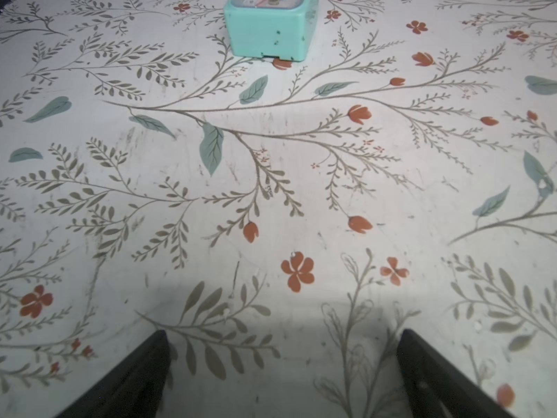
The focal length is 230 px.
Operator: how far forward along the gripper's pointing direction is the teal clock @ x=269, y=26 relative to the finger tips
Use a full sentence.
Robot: Along the gripper's pointing direction, the teal clock @ x=269, y=26 lies ahead of the fingertips by 13.7cm.
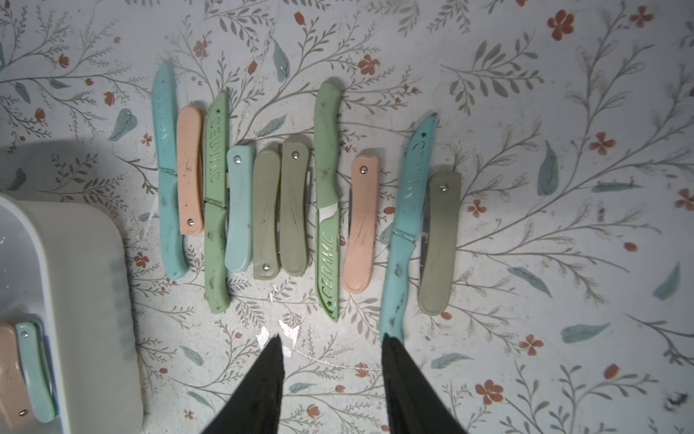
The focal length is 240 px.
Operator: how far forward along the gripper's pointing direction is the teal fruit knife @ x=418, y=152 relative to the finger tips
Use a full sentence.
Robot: Along the gripper's pointing direction, the teal fruit knife @ x=418, y=152 lies ahead of the fingertips by 11.7cm.
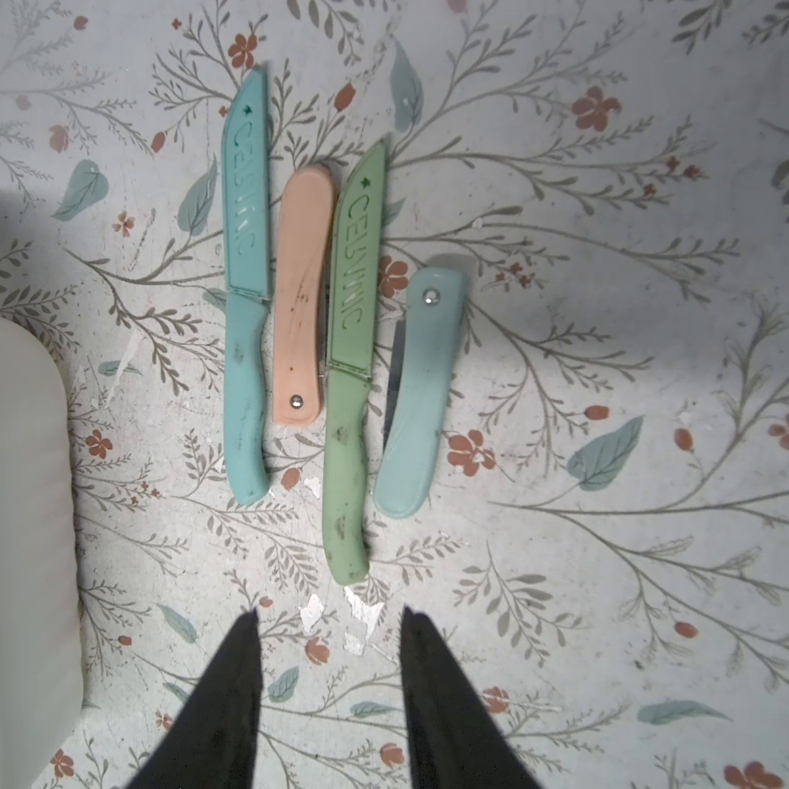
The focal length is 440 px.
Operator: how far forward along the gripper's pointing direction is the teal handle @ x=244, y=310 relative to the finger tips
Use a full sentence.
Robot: Along the gripper's pointing direction, the teal handle @ x=244, y=310 lies ahead of the fingertips by 12.5cm.
